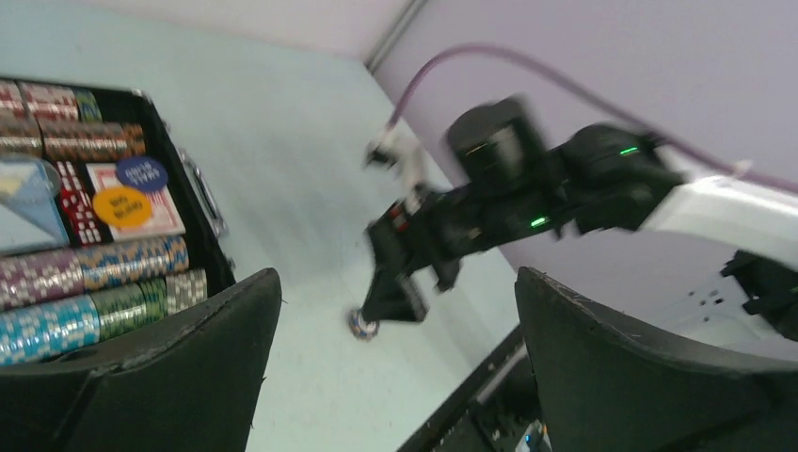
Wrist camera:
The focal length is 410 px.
### The blue round button near <139, 171> is to the right of the end effector, true?
No.

### Teleop check — nudging the hand 10 cm forward, would it still be short of the blue round button near <139, 171>?
Yes.

